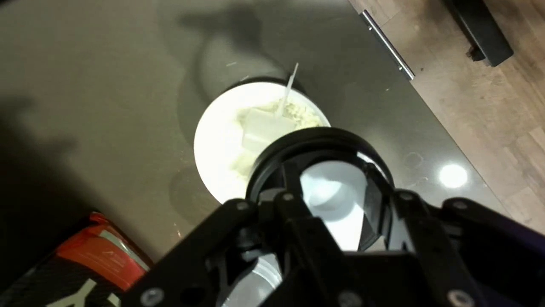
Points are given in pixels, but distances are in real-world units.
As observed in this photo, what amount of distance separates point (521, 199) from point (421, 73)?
697 mm

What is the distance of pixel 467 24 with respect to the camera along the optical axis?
3.515 ft

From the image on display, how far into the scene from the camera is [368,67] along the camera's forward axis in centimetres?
36.9

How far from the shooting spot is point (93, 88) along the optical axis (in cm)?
42.1

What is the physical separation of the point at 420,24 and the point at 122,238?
1.199 m

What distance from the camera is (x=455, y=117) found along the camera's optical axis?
4.113 feet

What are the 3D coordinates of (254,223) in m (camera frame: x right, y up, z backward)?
(-0.008, -0.026, -0.118)

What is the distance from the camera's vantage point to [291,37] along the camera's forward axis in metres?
0.368

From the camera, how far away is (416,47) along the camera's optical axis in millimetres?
1190

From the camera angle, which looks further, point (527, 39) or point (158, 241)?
point (527, 39)

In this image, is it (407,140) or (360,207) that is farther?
(407,140)

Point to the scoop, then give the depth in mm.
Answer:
(268, 127), 338 mm

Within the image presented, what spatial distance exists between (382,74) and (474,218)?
28.9 cm

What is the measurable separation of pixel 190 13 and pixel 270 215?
1.084 feet

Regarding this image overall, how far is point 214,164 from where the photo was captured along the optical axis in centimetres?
35.8

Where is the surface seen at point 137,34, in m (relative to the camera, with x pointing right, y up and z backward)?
(-0.171, 0.150, -0.390)

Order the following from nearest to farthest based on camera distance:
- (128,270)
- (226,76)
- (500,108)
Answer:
(226,76)
(128,270)
(500,108)

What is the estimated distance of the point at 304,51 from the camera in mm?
372
